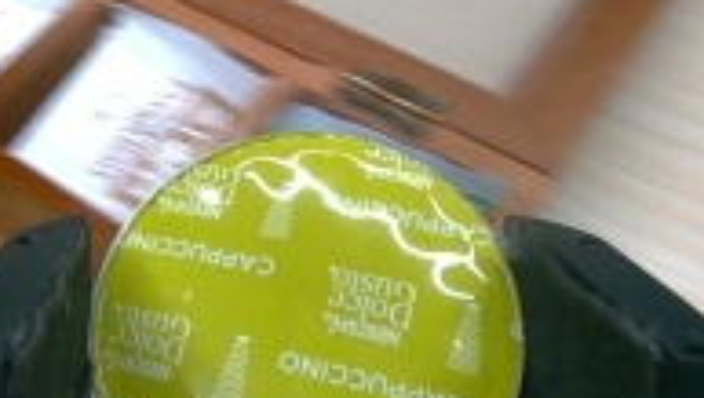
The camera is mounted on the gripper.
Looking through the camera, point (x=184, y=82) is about 21.1 centimetres away.
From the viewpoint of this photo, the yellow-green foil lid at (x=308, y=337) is 8.2 centimetres away.
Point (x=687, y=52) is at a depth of 28.0 centimetres.
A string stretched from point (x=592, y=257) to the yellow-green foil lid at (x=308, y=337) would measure 2.9 centimetres.
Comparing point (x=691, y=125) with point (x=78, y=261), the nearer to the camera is point (x=78, y=261).
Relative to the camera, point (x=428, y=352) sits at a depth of 8.3 centimetres.
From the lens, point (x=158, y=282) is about 8.3 centimetres away.
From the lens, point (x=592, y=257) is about 8.4 centimetres away.
